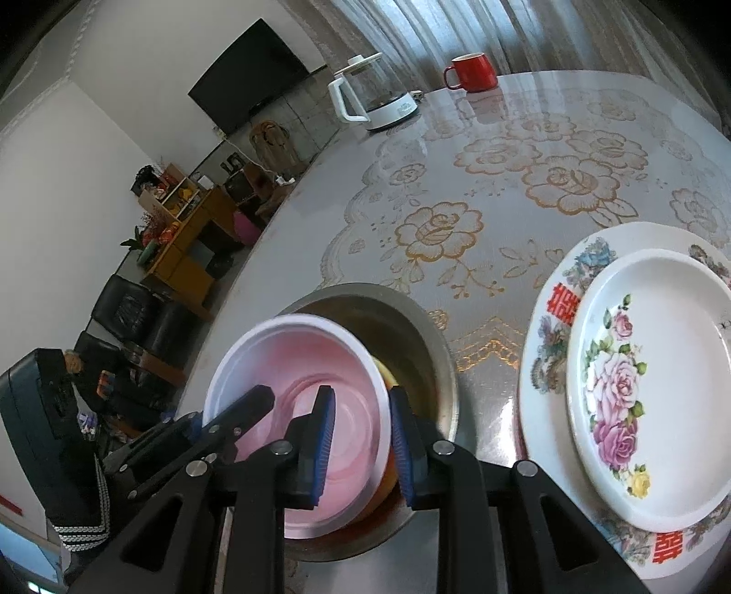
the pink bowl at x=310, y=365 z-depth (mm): 164
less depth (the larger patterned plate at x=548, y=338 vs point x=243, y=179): larger patterned plate at x=548, y=338
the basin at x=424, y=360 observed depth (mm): 137
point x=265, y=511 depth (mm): 51
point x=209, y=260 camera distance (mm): 2774
